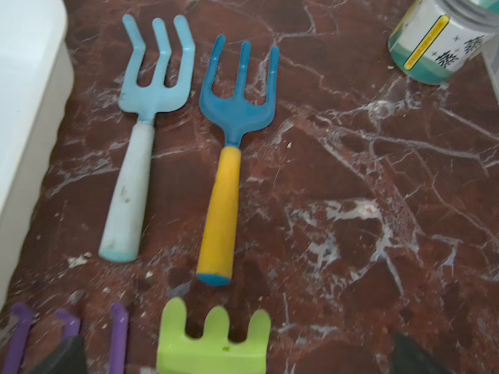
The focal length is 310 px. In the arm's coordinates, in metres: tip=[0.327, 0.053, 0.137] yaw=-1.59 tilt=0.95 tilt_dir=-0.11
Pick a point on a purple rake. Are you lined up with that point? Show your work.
Purple rake: at (118, 358)
Spot straight below the gripper: (212, 346)
Gap right in the image ~ -0.060 m
Gap up in the image ~ -0.007 m
Image right, in the arm's axes = (cos(yaw), sin(yaw)) = (cos(-1.59), sin(-1.59)) = (-0.019, -1.000)
Image up, in the arm's axes = (-sin(yaw), cos(yaw)) = (1.000, -0.019)
Move = gap right * image right + gap up * image up = -0.060 * (-0.019, -1.000) + (-0.007) * (1.000, -0.019) = (-0.006, 0.060) m
New position = tip + move = (0.327, 0.053) + (-0.006, 0.060) = (0.321, 0.113) m
Distance to move = sqrt((-0.006)**2 + 0.060**2) = 0.060 m
Lined up (within 0.02 m)? 0.060 >= 0.02, so no
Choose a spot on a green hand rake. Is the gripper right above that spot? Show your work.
Green hand rake: at (212, 353)
Spot straight below the gripper: (212, 346)
Gap right in the image ~ 0.000 m
Gap up in the image ~ -0.004 m
Image right, in the arm's axes = (cos(yaw), sin(yaw)) = (cos(-1.59), sin(-1.59)) = (-0.019, -1.000)
Image up, in the arm's axes = (-sin(yaw), cos(yaw)) = (1.000, -0.019)
Move = gap right * image right + gap up * image up = 0.000 * (-0.019, -1.000) + (-0.004) * (1.000, -0.019) = (-0.004, 0.000) m
New position = tip + move = (0.327, 0.053) + (-0.004, 0.000) = (0.323, 0.053) m
Distance to move = sqrt((-0.004)**2 + 0.000**2) = 0.004 m
Lined up (within 0.02 m)? 0.004 < 0.02, so yes
